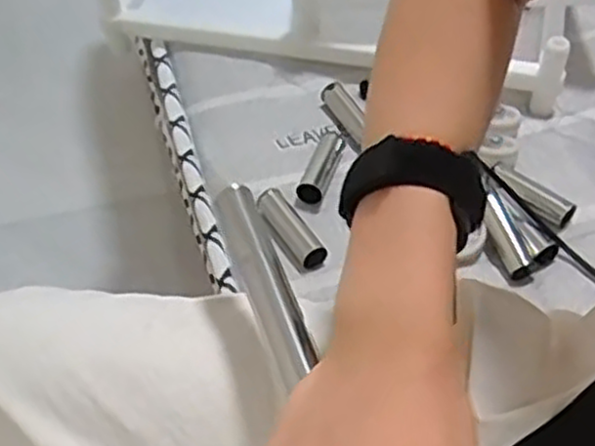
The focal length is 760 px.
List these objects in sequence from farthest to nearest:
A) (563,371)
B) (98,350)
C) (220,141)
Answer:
(220,141)
(98,350)
(563,371)

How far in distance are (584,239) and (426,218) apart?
34.3cm

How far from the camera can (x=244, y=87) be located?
742 mm

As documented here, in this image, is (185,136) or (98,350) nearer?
(98,350)

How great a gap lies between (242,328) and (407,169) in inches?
6.30

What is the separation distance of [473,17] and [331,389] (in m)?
0.18

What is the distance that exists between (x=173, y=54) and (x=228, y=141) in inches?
5.26

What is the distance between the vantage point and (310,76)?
73.8cm

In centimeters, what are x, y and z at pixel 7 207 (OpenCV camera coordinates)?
(-68.4, -3.3, 183.6)

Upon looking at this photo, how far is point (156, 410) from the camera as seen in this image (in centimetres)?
40.4

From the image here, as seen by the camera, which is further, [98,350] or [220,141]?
[220,141]

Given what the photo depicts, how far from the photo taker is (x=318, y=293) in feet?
1.86

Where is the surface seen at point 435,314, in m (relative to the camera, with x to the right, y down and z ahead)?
(0.054, 0.036, 0.296)

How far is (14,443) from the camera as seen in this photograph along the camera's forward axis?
0.43 meters

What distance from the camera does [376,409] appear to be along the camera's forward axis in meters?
0.28

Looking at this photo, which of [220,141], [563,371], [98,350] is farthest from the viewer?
[220,141]

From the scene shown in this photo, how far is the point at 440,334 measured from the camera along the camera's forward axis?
29.2cm

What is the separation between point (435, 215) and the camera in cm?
31.1

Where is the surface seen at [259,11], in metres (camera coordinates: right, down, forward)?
(-0.044, -0.248, 0.928)

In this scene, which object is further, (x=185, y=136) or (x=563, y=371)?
(x=185, y=136)

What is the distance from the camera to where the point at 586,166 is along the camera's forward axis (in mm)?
667

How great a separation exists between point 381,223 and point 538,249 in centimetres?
29.8
